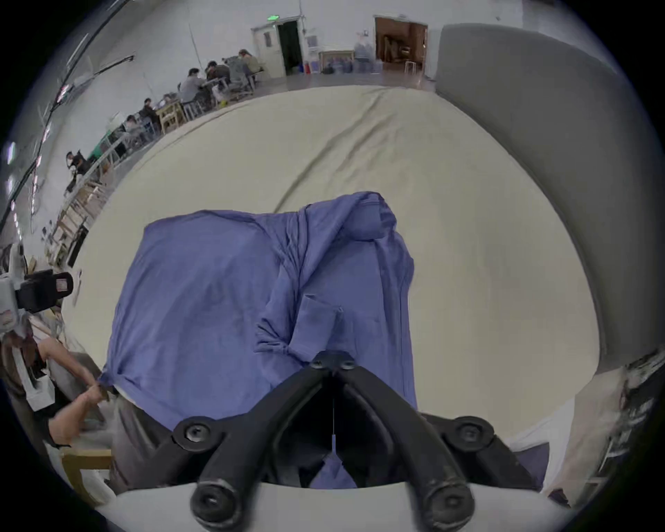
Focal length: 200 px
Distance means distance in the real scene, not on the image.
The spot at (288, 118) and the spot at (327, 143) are 28cm apart.
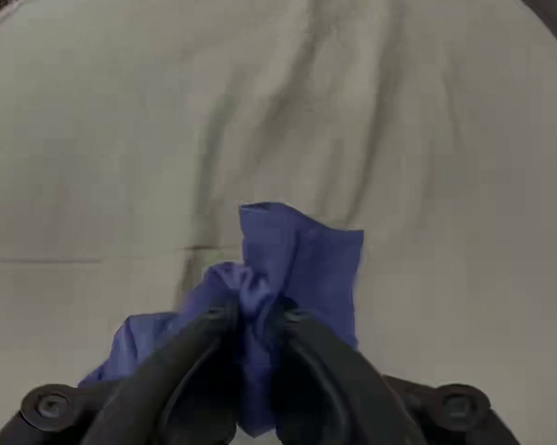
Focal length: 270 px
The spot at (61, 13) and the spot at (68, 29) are 8cm apart.
